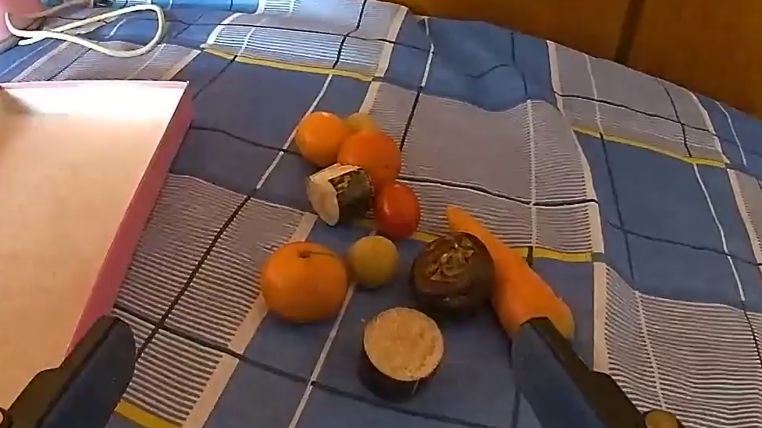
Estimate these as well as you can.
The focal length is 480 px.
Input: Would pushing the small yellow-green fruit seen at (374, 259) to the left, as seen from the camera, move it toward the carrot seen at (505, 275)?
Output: no
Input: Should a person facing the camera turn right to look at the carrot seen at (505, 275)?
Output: no
